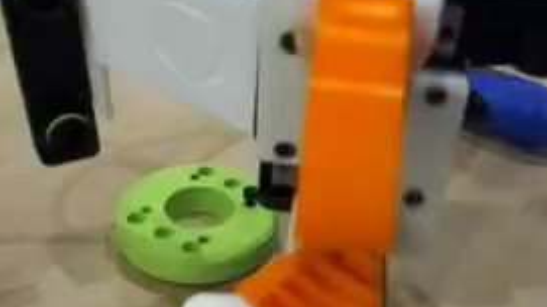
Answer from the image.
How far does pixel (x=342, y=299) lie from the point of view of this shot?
approximately 6.2 in
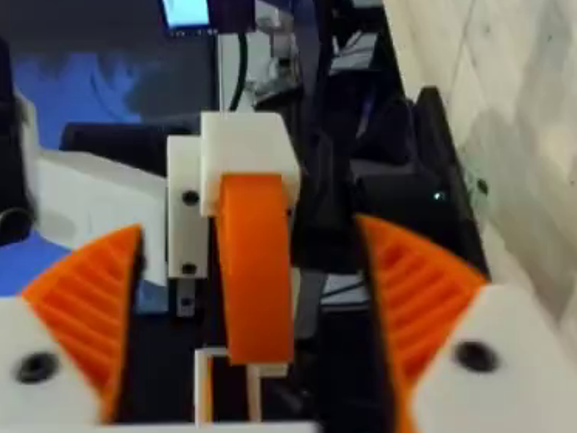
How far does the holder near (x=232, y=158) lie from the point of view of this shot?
approximately 7.4 in
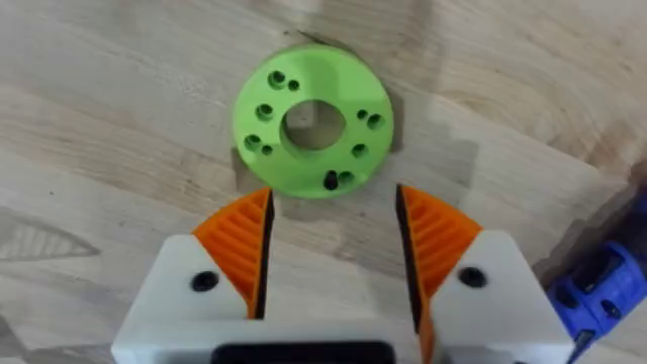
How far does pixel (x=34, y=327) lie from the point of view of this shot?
approximately 11.8 in
